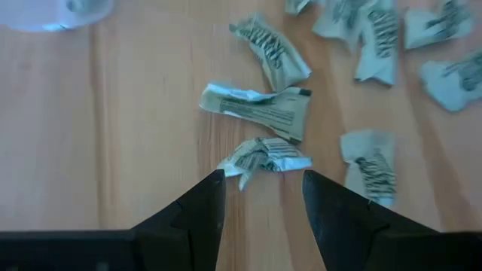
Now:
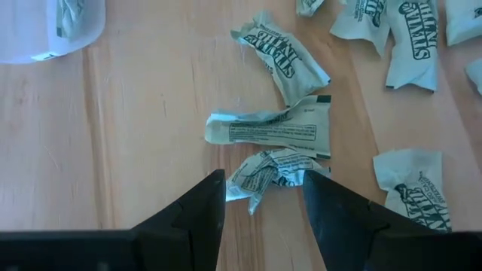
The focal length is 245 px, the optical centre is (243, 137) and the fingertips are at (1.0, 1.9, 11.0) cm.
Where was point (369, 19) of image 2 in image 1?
[344, 22]
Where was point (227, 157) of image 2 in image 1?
[217, 125]
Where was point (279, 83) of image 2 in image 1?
[267, 71]
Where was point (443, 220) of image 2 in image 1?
[391, 184]
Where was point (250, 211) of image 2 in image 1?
[240, 186]
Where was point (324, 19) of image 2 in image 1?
[308, 19]
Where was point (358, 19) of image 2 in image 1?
[335, 22]
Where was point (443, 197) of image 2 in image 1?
[392, 168]
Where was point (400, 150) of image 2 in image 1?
[362, 131]
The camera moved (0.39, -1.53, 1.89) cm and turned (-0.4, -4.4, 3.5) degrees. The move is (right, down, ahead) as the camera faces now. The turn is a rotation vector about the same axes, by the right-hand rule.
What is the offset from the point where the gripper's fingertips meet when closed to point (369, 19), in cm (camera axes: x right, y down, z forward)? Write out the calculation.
Same point in image 1: (344, 22)
Lens distortion: small
Without the rotation = (344, 22) rotated by (0.4, 4.4, -3.5) degrees = (359, 9)
Parallax in x = 359 − 369 = -10 px
Pixels from centre = 359 − 243 = 116 px
Depth = (focal length × move right − pixels from centre × move ahead) / parallax = (245 × 0.39 − 116 × 1.89) / (-10) = (95.55 − 219.24) / (-10) = -123.69 / (-10) = 12.4 cm
Right of the camera ≈ 6.5 cm
Down from the camera ≈ -6.1 cm
Offset = (right, down, depth) − fingertips = (6.5, -6.1, 12.4) − (1.0, 1.9, 11.0) = (5.5, -8.0, 1.4) cm
Between the fingers? no
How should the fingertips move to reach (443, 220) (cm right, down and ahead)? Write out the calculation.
Same point in image 1: (391, 184)
Lens distortion: small
Without the rotation = (391, 184) rotated by (0.4, 4.4, -3.5) degrees = (421, 174)
Parallax in y = 174 − 220 = -46 px
Pixels from centre = 174 − 137 = 37 px
Depth = (focal length × move down − pixels from centre × move ahead) / parallax = (245 × (-1.53) − 37 × 1.89) / (-46) = (-374.85 − 69.93) / (-46) = -444.78 / (-46) = 9.7 cm
Right of the camera ≈ 8.1 cm
Down from the camera ≈ 3.3 cm
Offset = (right, down, depth) − fingertips = (8.1, 3.3, 9.7) − (1.0, 1.9, 11.0) = (7.1, 1.4, -1.3) cm
Between the fingers? no
